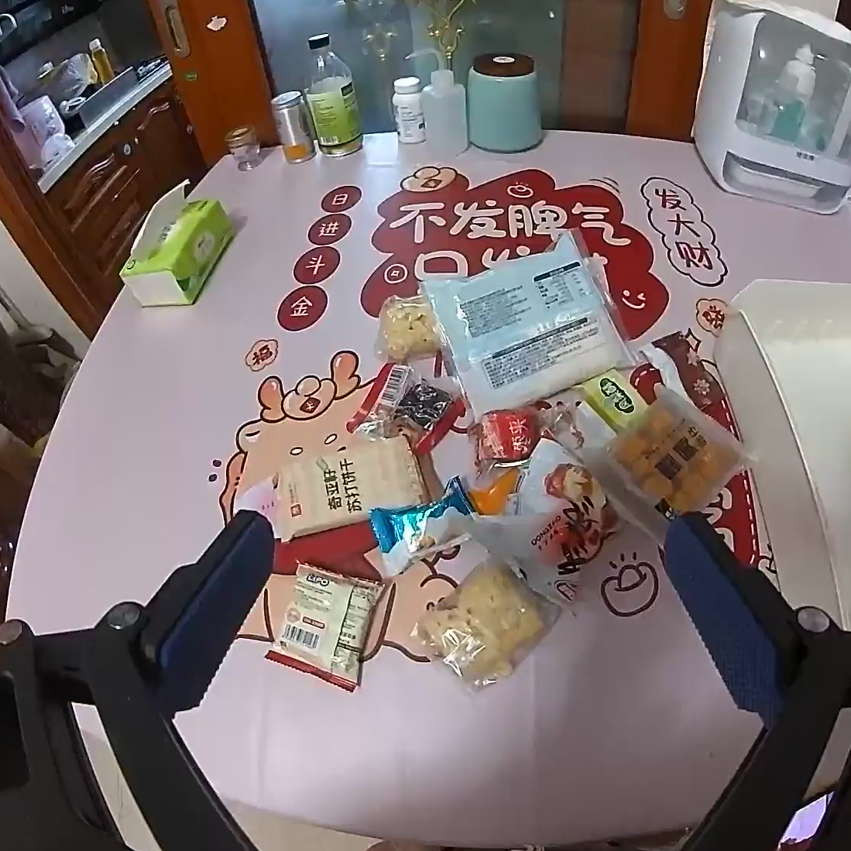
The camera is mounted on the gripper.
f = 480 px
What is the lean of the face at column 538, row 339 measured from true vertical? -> About 55 degrees
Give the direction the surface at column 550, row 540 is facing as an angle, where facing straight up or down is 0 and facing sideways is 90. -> About 27 degrees
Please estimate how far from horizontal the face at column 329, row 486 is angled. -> About 2 degrees
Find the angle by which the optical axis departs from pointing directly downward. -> About 30 degrees
